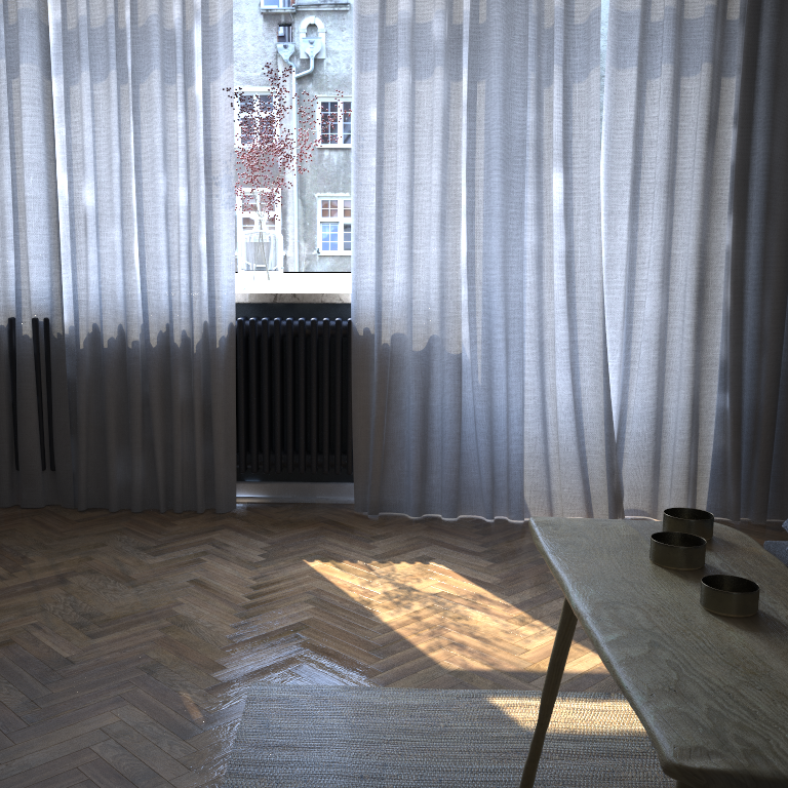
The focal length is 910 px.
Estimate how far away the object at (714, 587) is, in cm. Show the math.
Opposite edges: (663, 520), (758, 605)
True size ≈ 17.3 cm
Size in the image = √((758 − 663)² + (605 − 520)²) = 127 px
Distance = focal length × true size ÷ size in the image = 910 × 17.3 ÷ 127 = 124.0 cm
